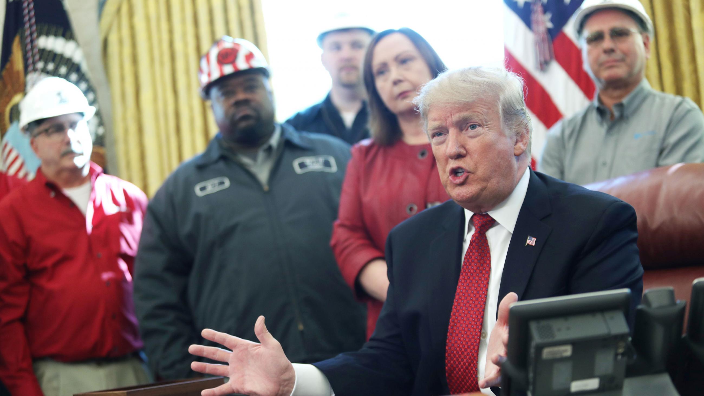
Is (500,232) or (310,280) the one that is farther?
(310,280)

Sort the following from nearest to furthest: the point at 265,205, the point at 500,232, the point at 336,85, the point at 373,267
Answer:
the point at 500,232, the point at 373,267, the point at 265,205, the point at 336,85

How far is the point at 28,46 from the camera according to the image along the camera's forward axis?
3738 mm

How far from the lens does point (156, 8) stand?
4.07 meters

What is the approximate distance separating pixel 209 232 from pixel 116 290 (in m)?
0.51

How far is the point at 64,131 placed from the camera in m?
2.90

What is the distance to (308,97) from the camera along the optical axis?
14.3 ft

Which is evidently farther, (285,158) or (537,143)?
(537,143)

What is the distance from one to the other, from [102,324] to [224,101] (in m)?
1.13

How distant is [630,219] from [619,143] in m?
1.13

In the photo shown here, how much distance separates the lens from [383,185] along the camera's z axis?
2547 mm

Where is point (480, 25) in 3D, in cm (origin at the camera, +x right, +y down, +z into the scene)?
(85, -114, 426)

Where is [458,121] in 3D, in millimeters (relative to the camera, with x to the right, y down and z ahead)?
(276, -198, 1670)

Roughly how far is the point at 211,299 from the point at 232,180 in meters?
0.54

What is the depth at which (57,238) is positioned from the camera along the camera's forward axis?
9.34 feet

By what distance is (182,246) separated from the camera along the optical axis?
284 cm

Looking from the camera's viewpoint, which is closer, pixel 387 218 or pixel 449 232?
pixel 449 232

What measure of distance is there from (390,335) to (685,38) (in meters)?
2.79

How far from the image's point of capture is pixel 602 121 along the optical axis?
273 cm

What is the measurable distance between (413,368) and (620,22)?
1746 millimetres

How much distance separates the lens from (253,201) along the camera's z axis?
9.37ft

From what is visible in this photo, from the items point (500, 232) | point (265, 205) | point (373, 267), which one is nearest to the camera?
point (500, 232)

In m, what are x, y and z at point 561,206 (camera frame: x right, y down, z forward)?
(0.55, 0.02, 1.67)
